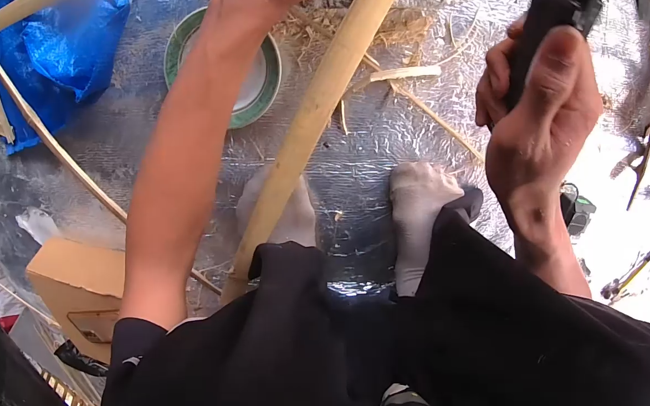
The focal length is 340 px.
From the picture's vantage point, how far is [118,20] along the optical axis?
0.222 metres

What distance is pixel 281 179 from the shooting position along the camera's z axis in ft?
1.081

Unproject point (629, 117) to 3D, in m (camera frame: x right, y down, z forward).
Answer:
(0.489, -0.117, 0.371)

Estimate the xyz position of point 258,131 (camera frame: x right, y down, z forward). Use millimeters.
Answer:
(-78, -81, 386)

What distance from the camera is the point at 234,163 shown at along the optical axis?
0.406 metres

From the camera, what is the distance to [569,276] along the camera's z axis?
255 millimetres

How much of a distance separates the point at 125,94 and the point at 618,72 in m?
0.683

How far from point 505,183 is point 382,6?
0.163m

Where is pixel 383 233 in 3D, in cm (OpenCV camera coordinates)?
(7.9, 4.2, 46.4)

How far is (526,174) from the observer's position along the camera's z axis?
6.36 inches

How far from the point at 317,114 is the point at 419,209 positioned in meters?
0.190

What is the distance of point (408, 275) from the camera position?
43.5 centimetres

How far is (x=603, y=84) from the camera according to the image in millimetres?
339

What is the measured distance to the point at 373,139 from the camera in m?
0.388

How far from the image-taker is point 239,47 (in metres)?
0.198

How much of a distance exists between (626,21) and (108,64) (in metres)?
0.648
